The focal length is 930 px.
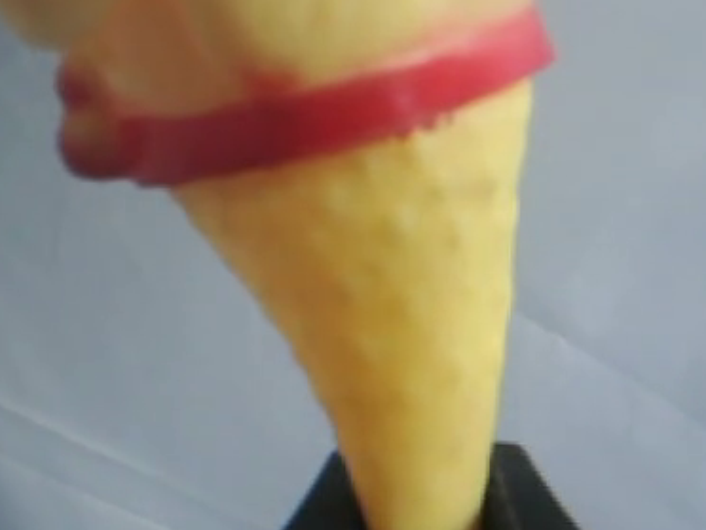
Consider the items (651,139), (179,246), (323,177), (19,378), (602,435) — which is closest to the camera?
(323,177)

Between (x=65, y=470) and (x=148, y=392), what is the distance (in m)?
0.08

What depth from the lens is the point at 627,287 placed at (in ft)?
1.46

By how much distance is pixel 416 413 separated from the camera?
0.09 m

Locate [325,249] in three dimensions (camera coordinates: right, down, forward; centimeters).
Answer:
(-0.2, -0.1, 8.4)

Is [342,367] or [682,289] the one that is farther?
[682,289]

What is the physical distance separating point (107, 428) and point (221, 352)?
0.09 m

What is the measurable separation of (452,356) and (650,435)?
0.40m

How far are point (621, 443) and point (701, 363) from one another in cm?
5.8

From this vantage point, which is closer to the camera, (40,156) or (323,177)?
(323,177)

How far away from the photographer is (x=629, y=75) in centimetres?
42.1

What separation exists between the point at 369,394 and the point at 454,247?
0.057ft

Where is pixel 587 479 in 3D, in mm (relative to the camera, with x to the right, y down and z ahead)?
(121, 111, 476)

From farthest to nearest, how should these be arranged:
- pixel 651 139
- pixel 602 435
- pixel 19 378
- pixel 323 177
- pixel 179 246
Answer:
pixel 19 378 → pixel 179 246 → pixel 602 435 → pixel 651 139 → pixel 323 177

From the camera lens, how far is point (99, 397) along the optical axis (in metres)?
0.57

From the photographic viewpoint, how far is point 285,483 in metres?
0.54

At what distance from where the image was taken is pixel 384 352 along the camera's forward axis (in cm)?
8.8

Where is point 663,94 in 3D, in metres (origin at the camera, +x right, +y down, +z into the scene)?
(0.141, -0.078, 0.417)

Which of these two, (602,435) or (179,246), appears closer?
(602,435)

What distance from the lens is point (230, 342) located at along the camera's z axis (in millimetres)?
529

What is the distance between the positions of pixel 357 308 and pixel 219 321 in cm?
44.9

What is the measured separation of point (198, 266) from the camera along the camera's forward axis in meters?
0.52

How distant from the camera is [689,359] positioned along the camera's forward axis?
44.3 cm
